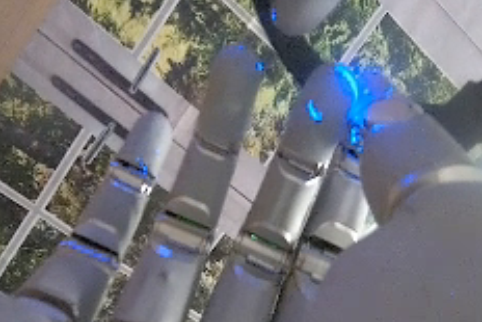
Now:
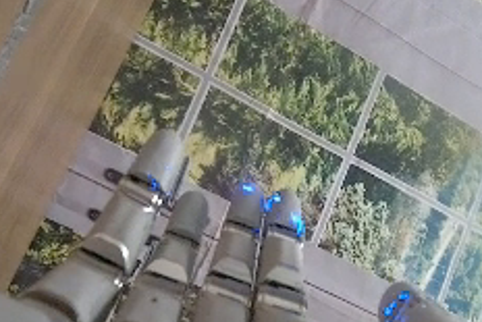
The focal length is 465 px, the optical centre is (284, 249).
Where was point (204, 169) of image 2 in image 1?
[172, 65]
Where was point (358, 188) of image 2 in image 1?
hidden
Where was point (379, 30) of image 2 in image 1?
out of view
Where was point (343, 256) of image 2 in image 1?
hidden
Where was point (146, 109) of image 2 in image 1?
out of view
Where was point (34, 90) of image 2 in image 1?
out of view
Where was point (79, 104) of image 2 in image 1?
out of view
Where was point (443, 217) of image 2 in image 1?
hidden
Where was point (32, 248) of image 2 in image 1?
out of view
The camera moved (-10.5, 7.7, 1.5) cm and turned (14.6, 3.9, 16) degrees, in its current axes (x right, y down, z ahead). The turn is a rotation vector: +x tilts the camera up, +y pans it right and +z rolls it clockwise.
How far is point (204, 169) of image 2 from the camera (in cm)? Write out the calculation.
Match in image 1: (172, 65)
Lens distortion: small, but non-square pixels can throw off triangulation
Estimated depth ≈ 54.6 cm
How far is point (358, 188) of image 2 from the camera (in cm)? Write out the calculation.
Match in image 1: hidden, so can't triangulate
Estimated depth ≈ 59.6 cm
